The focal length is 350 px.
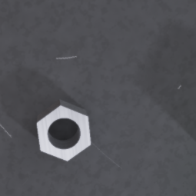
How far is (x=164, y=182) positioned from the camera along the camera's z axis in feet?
0.83

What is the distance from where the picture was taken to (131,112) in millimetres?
239

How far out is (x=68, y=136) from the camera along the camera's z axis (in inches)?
9.29

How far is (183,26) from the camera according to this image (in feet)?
0.76

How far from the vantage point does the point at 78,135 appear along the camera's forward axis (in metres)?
0.23

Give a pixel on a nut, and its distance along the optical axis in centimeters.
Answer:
[64,145], 22.6 centimeters
